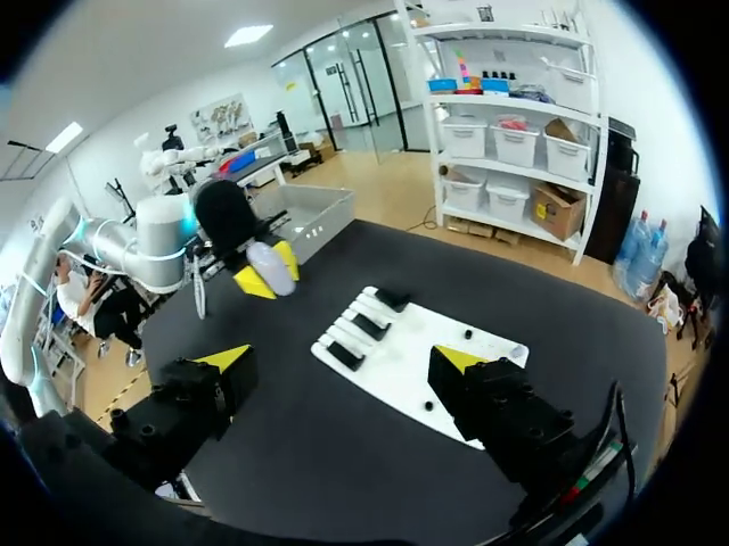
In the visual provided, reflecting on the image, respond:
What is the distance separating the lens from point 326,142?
3.968 m

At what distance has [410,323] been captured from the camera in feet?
1.161

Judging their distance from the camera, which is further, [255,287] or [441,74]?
[441,74]

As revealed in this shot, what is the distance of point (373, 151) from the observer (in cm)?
368.5

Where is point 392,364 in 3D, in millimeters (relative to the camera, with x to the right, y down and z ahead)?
(58, 138, 311)

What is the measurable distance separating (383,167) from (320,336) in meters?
3.012

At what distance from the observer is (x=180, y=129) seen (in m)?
2.855

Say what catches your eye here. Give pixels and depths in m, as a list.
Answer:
- grey box [305, 212]: 0.754 m
- board [399, 353]: 0.321 m

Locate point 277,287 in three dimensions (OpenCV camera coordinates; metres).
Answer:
(-0.065, 0.019, 0.206)

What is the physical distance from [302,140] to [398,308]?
14.110ft

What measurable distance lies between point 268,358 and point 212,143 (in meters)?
4.491

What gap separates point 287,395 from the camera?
12.29 inches

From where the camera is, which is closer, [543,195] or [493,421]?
[493,421]

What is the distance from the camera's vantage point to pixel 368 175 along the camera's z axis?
9.519 feet

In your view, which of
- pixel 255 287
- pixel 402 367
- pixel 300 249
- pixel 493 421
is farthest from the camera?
pixel 300 249

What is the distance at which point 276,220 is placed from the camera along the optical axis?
289mm

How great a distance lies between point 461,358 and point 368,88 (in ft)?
11.294

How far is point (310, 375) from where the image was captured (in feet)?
1.088
